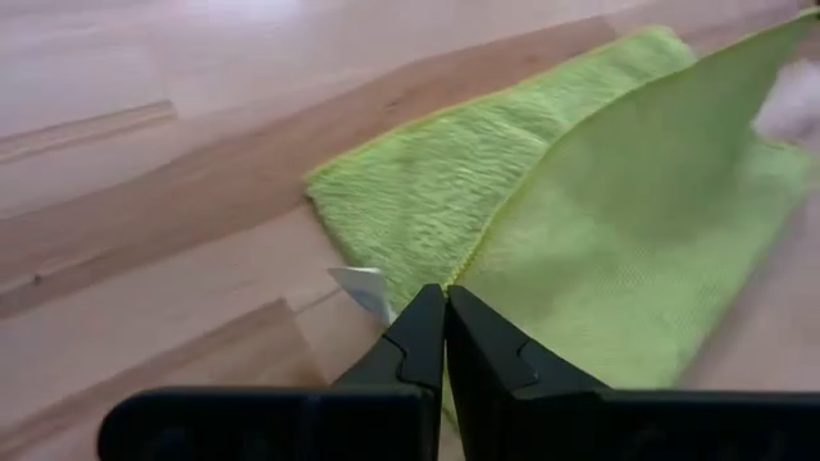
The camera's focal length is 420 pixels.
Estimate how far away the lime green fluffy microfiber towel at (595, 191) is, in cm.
22.6
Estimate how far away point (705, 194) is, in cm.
24.7
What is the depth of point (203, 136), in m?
0.17
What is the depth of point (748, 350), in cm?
21.9
